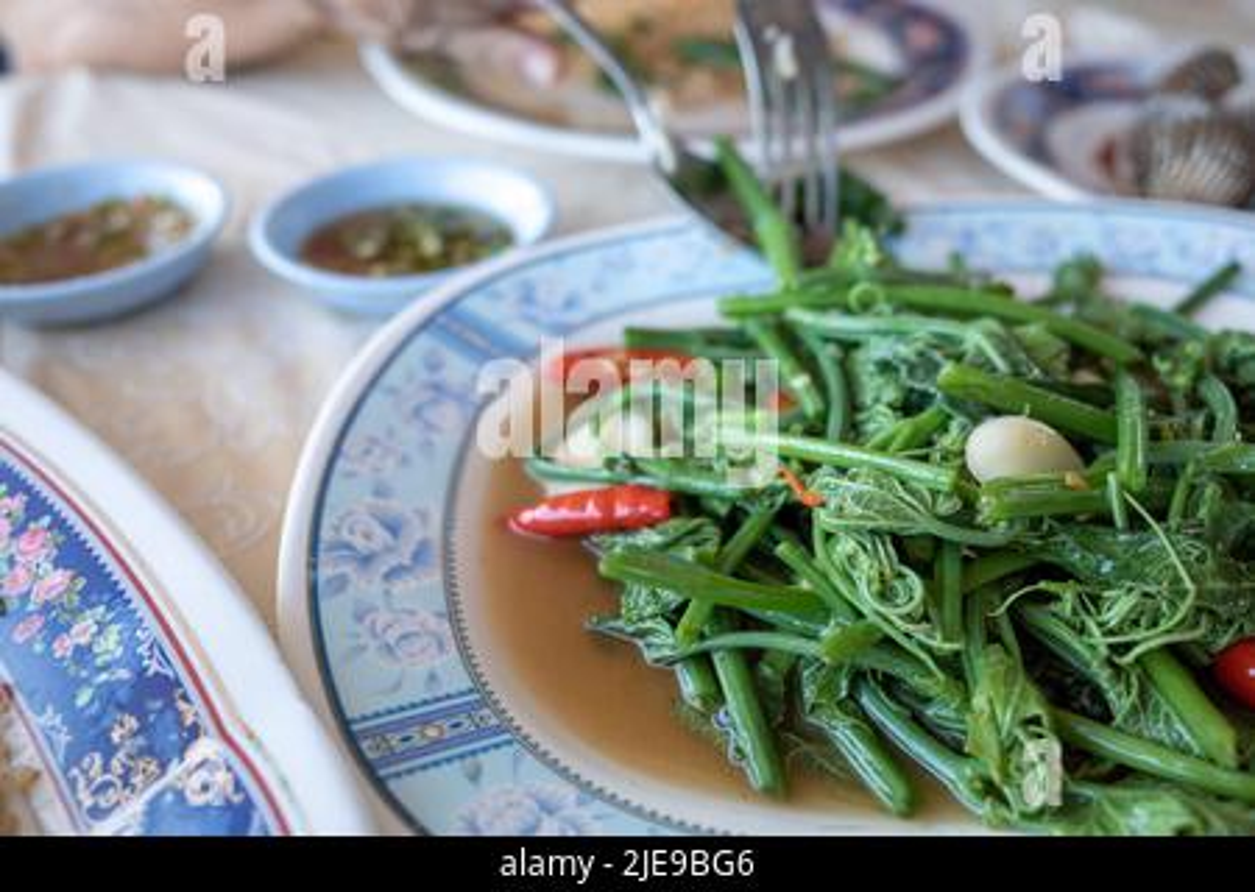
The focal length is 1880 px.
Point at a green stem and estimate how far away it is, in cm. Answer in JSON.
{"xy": [955, 308], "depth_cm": 43.4}
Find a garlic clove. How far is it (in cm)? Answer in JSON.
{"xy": [1019, 450], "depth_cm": 38.0}
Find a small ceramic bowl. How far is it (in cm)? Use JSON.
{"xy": [389, 190], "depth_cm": 54.5}
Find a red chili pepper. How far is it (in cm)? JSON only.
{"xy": [595, 511], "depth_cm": 41.8}
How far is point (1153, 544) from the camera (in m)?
0.37
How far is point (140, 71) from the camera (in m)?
0.65
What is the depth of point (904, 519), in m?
0.37
